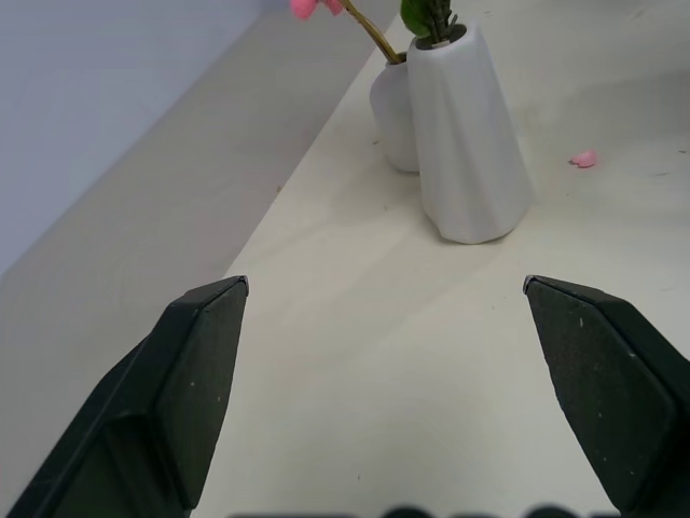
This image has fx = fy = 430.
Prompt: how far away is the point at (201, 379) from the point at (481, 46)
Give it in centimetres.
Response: 23.1

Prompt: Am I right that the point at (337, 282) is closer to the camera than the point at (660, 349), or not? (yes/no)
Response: No.

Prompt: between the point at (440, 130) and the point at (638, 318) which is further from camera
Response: point at (440, 130)

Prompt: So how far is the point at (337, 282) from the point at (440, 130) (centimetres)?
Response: 14.6

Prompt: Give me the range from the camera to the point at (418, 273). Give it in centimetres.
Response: 32.1

